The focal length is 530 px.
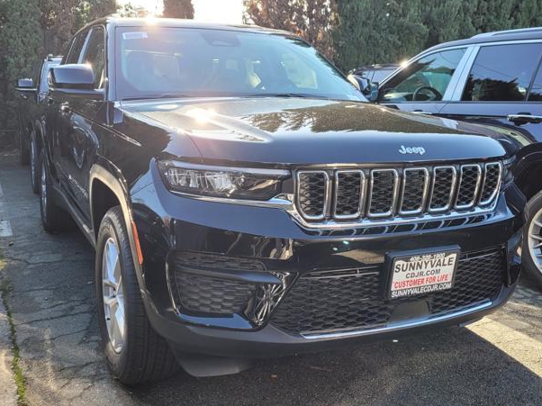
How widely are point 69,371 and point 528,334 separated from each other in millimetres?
2625

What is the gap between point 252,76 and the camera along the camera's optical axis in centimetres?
350

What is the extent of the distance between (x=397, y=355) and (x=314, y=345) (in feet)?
3.34

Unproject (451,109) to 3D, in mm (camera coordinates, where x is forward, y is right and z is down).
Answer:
(4300, 1460, -758)

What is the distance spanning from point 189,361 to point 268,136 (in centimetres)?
97

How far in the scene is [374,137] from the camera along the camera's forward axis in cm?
226

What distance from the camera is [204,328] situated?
2045 mm

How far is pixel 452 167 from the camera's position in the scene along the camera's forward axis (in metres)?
2.30

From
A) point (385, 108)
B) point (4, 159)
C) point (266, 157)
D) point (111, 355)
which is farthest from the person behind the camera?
point (4, 159)

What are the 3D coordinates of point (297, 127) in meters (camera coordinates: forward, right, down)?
(2.34, 0.12, -0.33)

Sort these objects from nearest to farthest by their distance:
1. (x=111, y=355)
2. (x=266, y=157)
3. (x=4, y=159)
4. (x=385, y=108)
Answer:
(x=266, y=157)
(x=111, y=355)
(x=385, y=108)
(x=4, y=159)

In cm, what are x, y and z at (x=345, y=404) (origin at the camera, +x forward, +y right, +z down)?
(247, 34, 93)

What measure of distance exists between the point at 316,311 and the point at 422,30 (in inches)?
470

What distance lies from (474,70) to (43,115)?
3889 mm

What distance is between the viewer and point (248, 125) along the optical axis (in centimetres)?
235

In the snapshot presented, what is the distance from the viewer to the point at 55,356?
2.90 meters

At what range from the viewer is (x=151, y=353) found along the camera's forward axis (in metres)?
2.40

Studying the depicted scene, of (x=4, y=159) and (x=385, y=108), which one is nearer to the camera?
(x=385, y=108)

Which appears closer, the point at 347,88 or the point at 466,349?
the point at 466,349

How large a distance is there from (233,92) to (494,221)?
1.68m

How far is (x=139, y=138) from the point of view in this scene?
242 cm

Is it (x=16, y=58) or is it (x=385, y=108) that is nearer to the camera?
(x=385, y=108)

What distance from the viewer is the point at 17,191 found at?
23.8 ft
